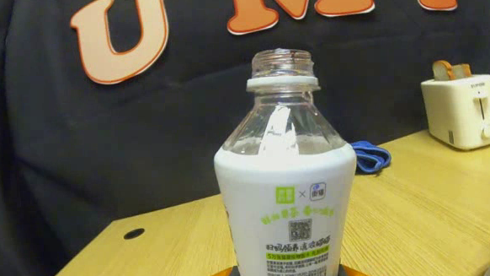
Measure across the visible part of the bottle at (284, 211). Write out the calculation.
Physical size: about 4.7 cm
Edges: (229, 223), (348, 199)
Size in the image = sqrt((348 - 229)^2 + (223 - 199)^2) = 121 px
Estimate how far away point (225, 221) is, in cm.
45.6
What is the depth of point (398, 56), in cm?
56.9
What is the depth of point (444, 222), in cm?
26.0
